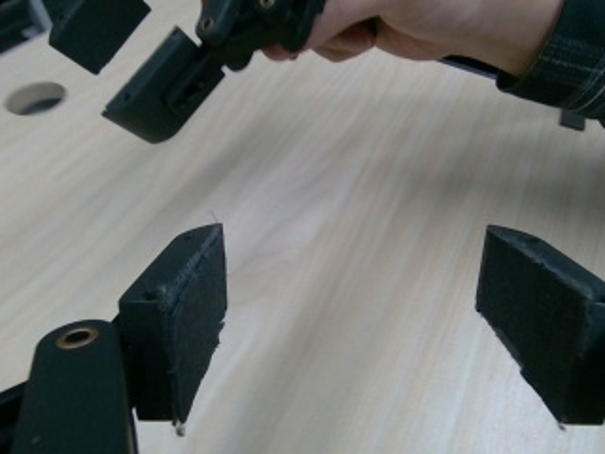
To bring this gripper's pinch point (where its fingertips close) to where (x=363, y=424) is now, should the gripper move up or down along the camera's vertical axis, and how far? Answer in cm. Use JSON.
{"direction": "down", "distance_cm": 9.7}

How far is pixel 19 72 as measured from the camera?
1.295 ft

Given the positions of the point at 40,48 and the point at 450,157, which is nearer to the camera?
the point at 450,157

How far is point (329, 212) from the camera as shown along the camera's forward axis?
0.301 metres

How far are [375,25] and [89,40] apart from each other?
0.138 meters

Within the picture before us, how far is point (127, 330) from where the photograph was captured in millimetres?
68

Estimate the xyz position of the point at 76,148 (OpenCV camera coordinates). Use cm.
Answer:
(-18.2, -6.3, 33.6)

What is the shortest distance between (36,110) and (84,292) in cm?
20.9

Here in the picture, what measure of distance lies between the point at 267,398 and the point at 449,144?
251 mm

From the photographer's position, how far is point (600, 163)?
335 millimetres

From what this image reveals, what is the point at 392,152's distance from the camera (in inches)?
13.42

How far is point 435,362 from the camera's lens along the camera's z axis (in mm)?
235

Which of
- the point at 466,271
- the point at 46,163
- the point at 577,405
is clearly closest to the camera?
the point at 577,405

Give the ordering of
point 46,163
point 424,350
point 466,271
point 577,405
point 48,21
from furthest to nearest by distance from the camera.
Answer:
point 48,21, point 46,163, point 466,271, point 424,350, point 577,405

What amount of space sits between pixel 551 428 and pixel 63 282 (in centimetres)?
29.7

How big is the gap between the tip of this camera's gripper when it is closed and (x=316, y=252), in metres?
0.166

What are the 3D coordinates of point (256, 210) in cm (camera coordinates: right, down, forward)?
(-3.3, -1.2, 30.1)

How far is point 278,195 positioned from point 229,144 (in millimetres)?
70

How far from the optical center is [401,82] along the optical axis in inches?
15.83

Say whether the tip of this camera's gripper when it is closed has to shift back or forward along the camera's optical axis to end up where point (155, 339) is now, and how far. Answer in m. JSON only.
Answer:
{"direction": "back", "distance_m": 0.045}

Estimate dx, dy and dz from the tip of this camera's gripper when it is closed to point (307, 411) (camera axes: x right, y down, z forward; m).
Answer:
(-0.011, 0.091, 0.105)

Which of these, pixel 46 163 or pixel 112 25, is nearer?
pixel 112 25

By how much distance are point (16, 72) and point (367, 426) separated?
43.3 centimetres

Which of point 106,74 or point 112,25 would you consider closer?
point 112,25

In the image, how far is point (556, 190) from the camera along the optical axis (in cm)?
31.7

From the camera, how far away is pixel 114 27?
0.185 m

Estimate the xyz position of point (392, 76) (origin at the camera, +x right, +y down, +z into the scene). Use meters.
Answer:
(0.090, -0.151, 0.408)
